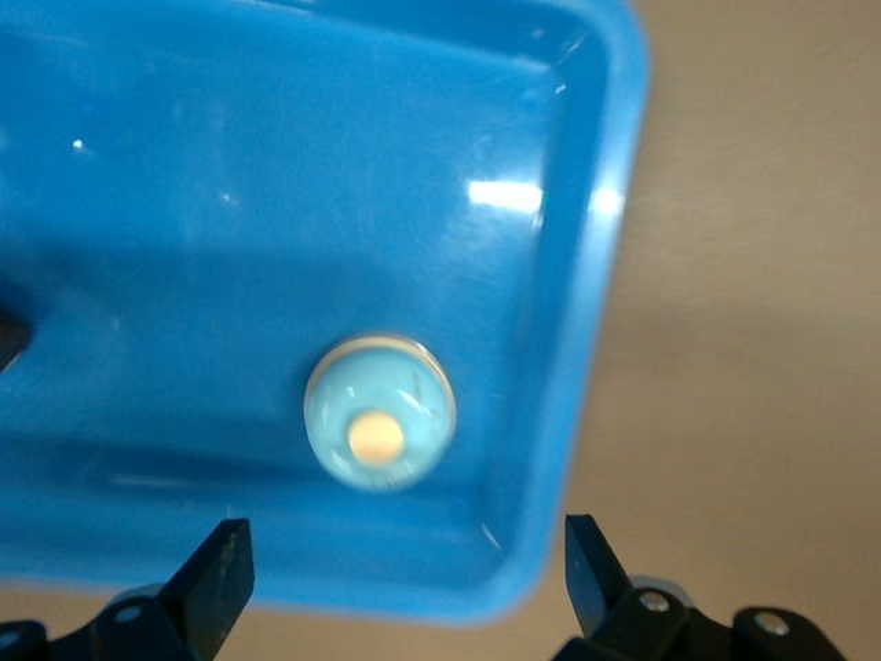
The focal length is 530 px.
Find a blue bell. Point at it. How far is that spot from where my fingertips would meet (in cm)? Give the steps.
Where the fingertips would meet: at (408, 526), depth ≈ 16.4 cm
Blue bell: at (379, 412), depth ≈ 20.5 cm
Forward = object depth − fingertip depth = 20.5 − 16.4 = 4.1 cm
Right of the fingertips ≈ -1.4 cm
Down from the fingertips ≈ -2.9 cm
Straight-line distance = √(forward² + right² + down²) = √(4.1² + (-1.4)² + (-2.9)²) = 5.2 cm
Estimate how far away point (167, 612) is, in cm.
11.0
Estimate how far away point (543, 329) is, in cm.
22.6
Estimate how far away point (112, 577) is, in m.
0.224
